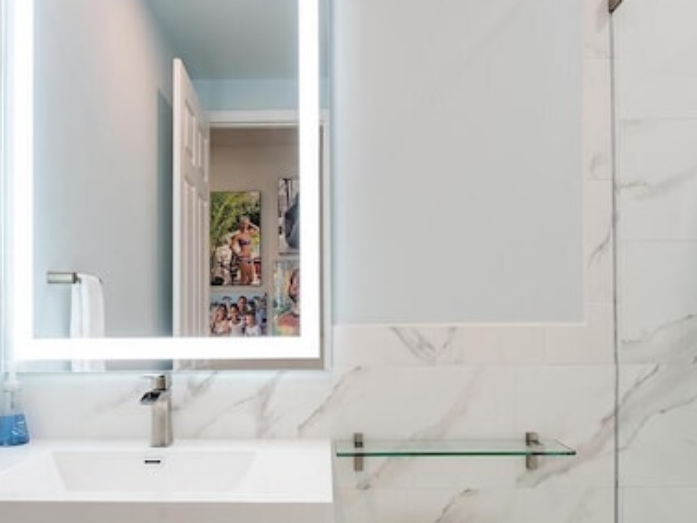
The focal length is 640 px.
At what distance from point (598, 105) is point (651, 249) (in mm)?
386

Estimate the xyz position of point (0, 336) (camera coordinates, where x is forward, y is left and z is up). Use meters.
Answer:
(1.46, 0.82, -0.18)

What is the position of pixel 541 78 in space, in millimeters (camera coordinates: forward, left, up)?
(1590, -451, 423)

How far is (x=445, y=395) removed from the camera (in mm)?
1495

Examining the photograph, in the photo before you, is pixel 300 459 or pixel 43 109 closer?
pixel 300 459

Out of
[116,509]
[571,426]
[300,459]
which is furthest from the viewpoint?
[571,426]

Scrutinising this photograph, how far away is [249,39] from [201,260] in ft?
1.73

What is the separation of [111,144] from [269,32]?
455 millimetres

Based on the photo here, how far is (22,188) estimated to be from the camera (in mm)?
1517

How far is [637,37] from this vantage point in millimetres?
1502

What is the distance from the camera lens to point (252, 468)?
4.05 feet

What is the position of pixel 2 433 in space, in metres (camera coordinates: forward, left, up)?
(1.37, 0.77, -0.38)

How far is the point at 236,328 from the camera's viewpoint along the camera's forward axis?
1492 mm

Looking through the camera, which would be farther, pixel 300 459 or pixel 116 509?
pixel 300 459

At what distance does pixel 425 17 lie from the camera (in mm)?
1589

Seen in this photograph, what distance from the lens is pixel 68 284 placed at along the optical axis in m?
1.51

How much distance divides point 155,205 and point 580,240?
1.00 meters

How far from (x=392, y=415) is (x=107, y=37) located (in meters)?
1.12

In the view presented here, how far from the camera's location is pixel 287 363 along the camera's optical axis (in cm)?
149

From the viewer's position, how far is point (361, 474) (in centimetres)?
147

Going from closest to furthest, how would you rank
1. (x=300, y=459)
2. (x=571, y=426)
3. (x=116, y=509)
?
1. (x=116, y=509)
2. (x=300, y=459)
3. (x=571, y=426)

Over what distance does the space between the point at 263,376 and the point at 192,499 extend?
1.75 ft
